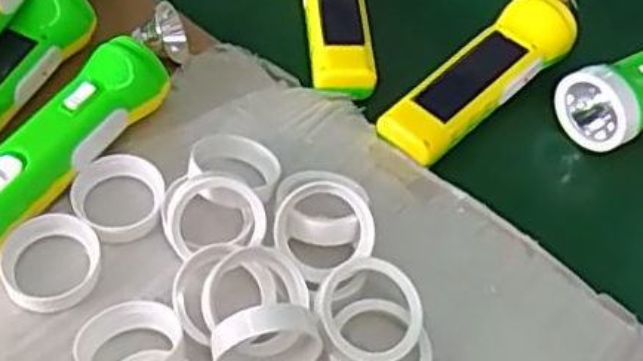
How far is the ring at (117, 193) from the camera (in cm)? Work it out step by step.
Edges: (69, 197), (165, 197)
Actual size ≈ 5.7 cm
Size in the image = 165 - 69 = 96 px
Focal length ≈ 830 px
Distance from the camera = focal length · actual size / size in the image = 830 · 5.7 / 96 = 49.3 cm
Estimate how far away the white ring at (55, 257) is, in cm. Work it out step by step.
Edges: (0, 263), (101, 263)
Actual size ≈ 5.8 cm
Size in the image = 101 - 0 = 101 px
Distance from the camera = focal length · actual size / size in the image = 830 · 5.8 / 101 = 47.7 cm
